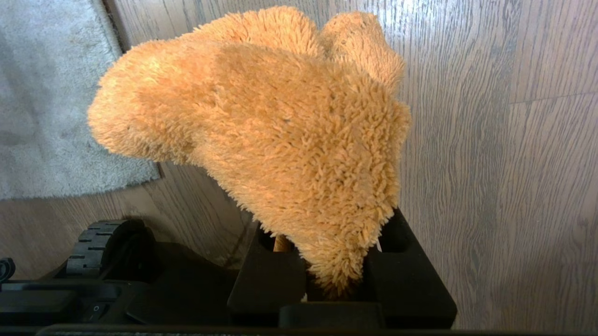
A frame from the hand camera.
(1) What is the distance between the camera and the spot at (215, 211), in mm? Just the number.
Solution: 520
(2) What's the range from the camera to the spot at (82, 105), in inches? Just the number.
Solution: 17.2
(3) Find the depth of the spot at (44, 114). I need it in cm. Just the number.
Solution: 44.8
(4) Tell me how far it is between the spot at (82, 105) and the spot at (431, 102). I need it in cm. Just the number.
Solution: 51.2
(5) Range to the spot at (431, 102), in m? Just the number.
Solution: 0.439
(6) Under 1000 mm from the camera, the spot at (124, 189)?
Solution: yes
